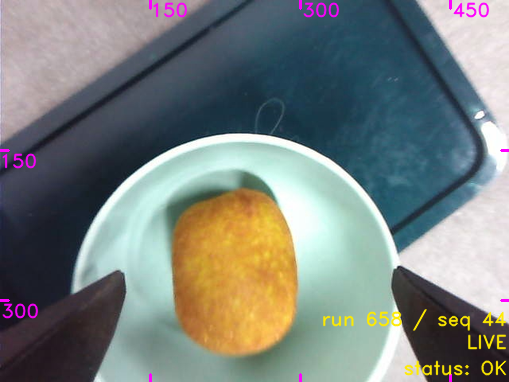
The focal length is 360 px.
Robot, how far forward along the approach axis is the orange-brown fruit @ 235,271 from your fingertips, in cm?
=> approx. 1.7 cm
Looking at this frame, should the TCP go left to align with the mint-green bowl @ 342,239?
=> no
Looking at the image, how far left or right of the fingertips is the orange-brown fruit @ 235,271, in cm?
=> 1.1 cm to the left
